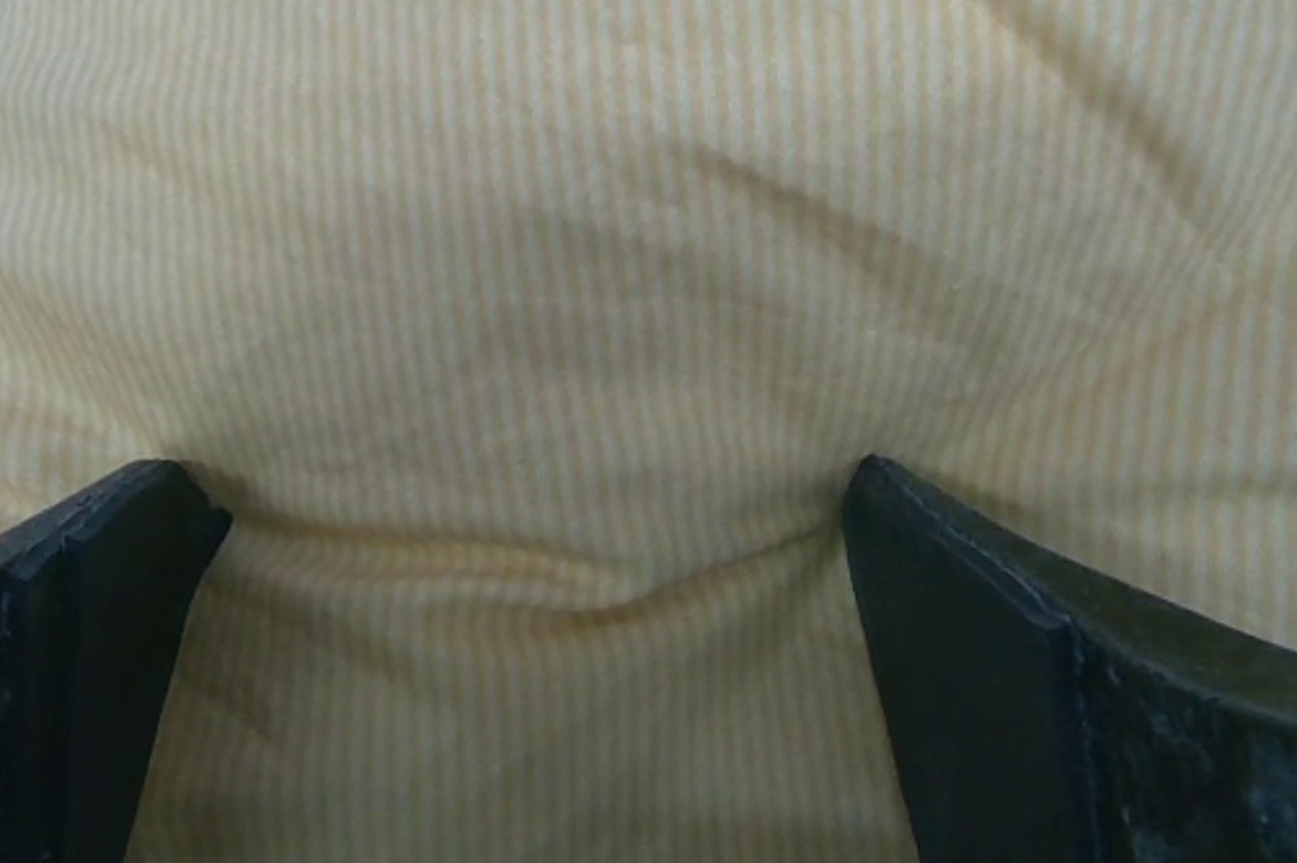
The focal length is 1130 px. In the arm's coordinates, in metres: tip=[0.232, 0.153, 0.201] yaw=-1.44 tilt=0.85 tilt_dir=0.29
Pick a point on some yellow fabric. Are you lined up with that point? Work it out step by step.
Yellow fabric: pixel (543, 127)
Going straight down, the gripper lands at: (514, 485)
Error right in the picture ≈ 0.009 m
Error up in the picture ≈ 0.043 m
Picture right, in the arm's axes = (cos(yaw), sin(yaw)) = (cos(-1.44), sin(-1.44)) = (0.130, -0.991)
Picture up, in the arm's axes = (-sin(yaw), cos(yaw)) = (0.991, 0.130)
Move = error right × picture right + error up × picture up = 0.009 × (0.130, -0.991) + 0.043 × (0.991, 0.130) = (0.044, -0.003) m
Goal = tip + move = (0.232, 0.153) + (0.044, -0.003) = (0.276, 0.150) m
Length of the move = √(0.044² + (-0.003)²) = 0.044 m
Lined up (within 0.02 m)? 0.044 ≥ 0.02, so no
